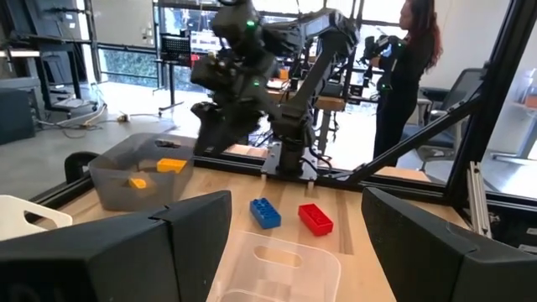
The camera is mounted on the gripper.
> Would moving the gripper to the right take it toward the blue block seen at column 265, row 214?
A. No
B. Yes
A
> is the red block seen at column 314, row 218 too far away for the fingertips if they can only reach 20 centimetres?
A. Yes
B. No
A
